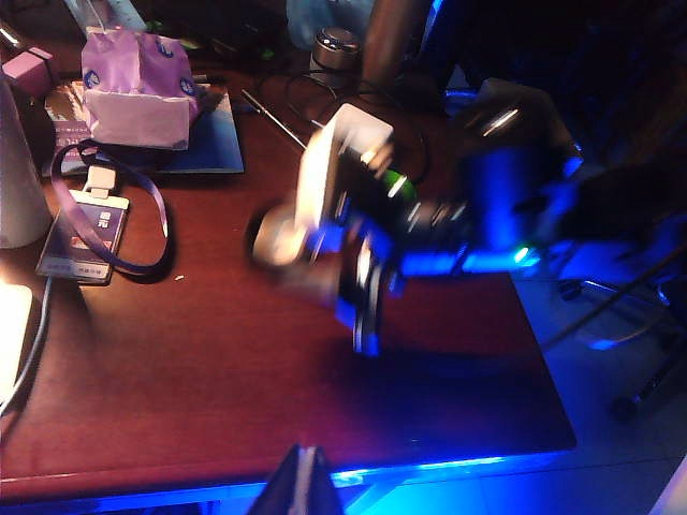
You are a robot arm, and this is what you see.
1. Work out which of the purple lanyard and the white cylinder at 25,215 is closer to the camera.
The white cylinder
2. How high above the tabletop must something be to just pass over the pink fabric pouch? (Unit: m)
0.096 m
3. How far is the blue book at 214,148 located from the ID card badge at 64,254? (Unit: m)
0.209 m
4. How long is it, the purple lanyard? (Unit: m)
0.151 m
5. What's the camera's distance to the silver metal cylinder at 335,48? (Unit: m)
0.688 m
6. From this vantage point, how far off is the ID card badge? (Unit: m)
0.460 m
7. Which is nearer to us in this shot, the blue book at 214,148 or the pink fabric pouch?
The pink fabric pouch
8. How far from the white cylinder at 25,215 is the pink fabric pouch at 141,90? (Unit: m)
0.163 m
